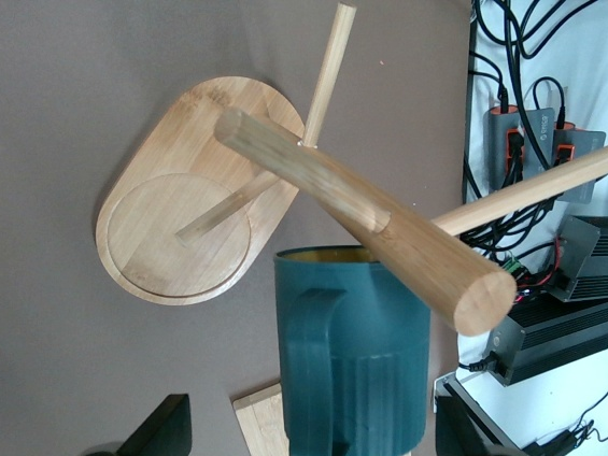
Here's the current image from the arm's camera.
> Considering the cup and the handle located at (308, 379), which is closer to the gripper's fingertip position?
the handle
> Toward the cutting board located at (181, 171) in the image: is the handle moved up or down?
up
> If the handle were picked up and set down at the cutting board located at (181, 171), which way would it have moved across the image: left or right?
left
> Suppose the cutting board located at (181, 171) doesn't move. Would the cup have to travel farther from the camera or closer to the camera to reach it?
farther
